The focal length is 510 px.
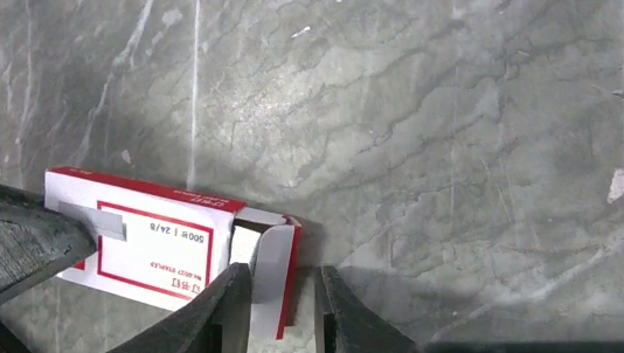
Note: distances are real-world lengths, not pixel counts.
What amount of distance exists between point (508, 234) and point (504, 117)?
29 millimetres

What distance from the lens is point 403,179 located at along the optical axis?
138 mm

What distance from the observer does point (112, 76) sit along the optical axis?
0.19m

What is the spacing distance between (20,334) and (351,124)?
20.5cm

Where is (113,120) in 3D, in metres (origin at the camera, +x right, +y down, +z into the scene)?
(-0.077, -0.021, 0.196)

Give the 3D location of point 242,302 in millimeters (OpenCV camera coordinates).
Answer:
(-18, 33, 130)

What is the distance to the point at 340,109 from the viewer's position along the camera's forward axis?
14.7 cm

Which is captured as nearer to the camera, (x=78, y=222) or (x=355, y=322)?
(x=355, y=322)

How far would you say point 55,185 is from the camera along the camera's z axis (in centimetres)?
16.6

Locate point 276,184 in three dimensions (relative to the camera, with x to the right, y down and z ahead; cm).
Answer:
(-1.1, 0.3, 15.9)

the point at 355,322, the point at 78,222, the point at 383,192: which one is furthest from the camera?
the point at 78,222

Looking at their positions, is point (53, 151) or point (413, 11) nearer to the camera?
point (413, 11)

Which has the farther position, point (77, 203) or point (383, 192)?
point (77, 203)

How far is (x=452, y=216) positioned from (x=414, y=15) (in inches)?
2.08

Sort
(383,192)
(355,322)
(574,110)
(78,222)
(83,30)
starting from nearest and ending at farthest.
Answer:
1. (355,322)
2. (574,110)
3. (383,192)
4. (78,222)
5. (83,30)

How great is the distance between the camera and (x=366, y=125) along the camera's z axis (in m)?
0.14

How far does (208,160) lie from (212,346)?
0.09 m

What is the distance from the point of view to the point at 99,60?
0.20m

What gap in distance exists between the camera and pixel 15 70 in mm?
227

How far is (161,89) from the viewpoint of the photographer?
0.18 metres

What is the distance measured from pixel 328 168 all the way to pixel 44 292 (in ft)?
0.53

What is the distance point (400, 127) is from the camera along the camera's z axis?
0.14 m

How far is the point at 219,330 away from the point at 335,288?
1.36 inches
